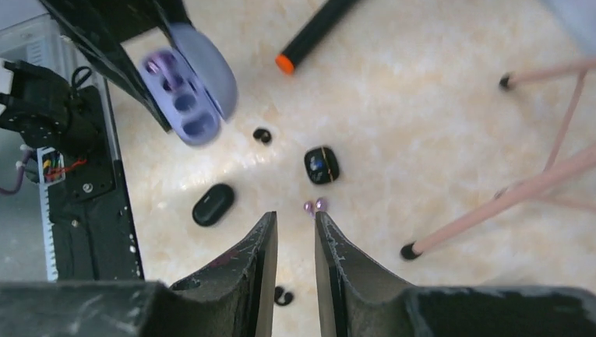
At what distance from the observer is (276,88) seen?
53.3 cm

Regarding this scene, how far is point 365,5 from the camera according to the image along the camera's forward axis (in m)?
0.566

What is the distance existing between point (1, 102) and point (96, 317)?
0.489m

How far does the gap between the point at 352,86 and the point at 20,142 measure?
547 mm

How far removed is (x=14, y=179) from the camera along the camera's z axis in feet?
1.752

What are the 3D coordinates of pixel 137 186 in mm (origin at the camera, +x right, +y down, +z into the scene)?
(-240, 27, 506)

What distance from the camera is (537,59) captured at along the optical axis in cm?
49.2

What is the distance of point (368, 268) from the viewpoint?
0.086 metres

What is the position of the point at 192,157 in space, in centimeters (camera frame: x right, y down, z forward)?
(-15.8, -1.6, 51.1)

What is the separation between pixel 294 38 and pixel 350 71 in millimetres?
103

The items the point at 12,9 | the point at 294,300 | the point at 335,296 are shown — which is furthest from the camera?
the point at 12,9

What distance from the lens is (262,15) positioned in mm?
586

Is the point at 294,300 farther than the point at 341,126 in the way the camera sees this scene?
No

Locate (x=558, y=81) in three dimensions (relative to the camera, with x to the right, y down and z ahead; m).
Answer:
(0.378, -0.127, 0.476)

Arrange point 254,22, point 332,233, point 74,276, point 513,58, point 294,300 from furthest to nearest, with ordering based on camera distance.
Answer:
point 254,22 → point 513,58 → point 74,276 → point 294,300 → point 332,233

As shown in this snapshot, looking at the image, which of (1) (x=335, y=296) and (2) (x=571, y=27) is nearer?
(1) (x=335, y=296)

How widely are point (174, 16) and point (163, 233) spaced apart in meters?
0.349

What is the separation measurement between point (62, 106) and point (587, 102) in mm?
717

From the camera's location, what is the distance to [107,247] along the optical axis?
0.477 m

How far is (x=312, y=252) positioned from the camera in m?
0.441

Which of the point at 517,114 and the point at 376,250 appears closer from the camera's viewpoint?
the point at 376,250

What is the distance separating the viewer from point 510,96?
18.82 inches

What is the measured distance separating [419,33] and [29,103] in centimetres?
54.9
